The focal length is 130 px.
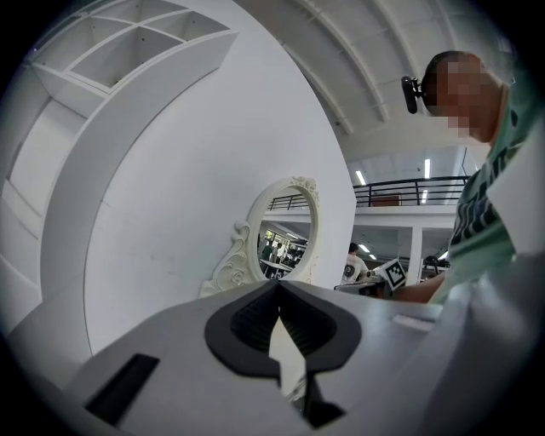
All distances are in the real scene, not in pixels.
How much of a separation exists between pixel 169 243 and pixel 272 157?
24.53 inches

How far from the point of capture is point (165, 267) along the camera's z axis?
1.225 ft

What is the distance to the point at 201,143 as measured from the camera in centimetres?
44.7

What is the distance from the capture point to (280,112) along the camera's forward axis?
0.695 meters

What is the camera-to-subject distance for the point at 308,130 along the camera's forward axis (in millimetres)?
876

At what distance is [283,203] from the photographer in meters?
0.723

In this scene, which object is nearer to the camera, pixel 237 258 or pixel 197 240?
pixel 197 240

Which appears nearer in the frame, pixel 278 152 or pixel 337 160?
pixel 278 152

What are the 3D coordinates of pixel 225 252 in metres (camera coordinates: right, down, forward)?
(-0.213, 0.145, 0.515)

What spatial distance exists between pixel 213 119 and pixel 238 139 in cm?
15.1

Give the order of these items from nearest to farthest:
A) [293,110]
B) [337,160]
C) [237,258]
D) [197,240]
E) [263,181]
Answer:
[197,240] < [237,258] < [263,181] < [293,110] < [337,160]

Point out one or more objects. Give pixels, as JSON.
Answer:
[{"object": "oval mirror", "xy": [289, 228]}]

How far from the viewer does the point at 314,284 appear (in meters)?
0.903

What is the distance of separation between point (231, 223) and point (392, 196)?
159.69 inches

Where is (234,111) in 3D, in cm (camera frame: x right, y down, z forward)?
(-20.6, -53.5, 52.2)

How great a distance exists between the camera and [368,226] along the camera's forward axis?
2.897 m

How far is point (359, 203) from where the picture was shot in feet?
11.073

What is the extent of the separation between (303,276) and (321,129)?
125.2 centimetres
